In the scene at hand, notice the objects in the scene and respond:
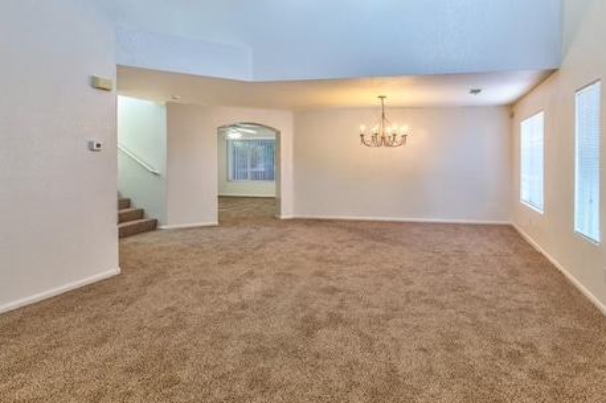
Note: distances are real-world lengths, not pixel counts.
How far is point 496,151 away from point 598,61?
14.6ft

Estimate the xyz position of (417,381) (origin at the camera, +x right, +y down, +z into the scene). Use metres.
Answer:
(0.65, 1.01, 2.26)

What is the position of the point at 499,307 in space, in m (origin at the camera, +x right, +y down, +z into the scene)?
(1.67, 0.89, 3.35)

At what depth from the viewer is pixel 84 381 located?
7.52 feet

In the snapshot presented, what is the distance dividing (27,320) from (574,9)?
5562 millimetres

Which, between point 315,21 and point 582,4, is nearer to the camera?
point 582,4

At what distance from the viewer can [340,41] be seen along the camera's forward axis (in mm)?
4640

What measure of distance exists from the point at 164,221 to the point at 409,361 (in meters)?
5.67

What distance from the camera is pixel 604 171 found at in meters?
3.09

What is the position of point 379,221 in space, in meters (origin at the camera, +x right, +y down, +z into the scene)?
(1.55, 0.38, 7.93)

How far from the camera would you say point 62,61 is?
3560 mm

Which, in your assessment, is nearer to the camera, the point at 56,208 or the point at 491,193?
the point at 56,208

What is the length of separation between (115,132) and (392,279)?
11.1ft

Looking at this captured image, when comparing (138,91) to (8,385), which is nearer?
(8,385)

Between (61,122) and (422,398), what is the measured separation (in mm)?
3708

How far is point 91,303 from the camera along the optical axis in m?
3.51

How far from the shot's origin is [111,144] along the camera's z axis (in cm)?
419

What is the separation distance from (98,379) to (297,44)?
4.01 metres

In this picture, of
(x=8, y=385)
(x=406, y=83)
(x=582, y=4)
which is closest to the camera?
(x=8, y=385)

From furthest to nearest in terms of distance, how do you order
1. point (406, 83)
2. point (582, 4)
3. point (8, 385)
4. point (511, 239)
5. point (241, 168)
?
1. point (241, 168)
2. point (511, 239)
3. point (406, 83)
4. point (582, 4)
5. point (8, 385)

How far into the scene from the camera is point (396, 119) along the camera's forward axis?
25.5 feet

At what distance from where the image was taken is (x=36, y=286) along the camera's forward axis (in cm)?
355

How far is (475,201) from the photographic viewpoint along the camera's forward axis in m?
7.57
